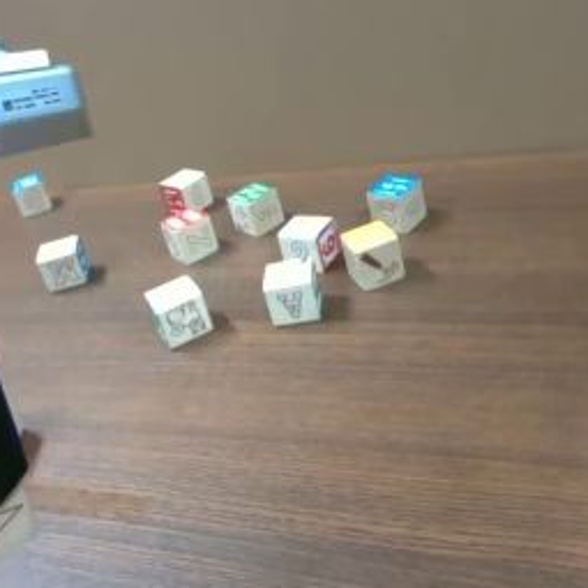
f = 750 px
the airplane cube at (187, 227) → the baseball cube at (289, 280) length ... 13.3 cm
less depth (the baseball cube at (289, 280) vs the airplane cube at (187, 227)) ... The baseball cube
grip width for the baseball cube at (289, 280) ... 3.5 cm
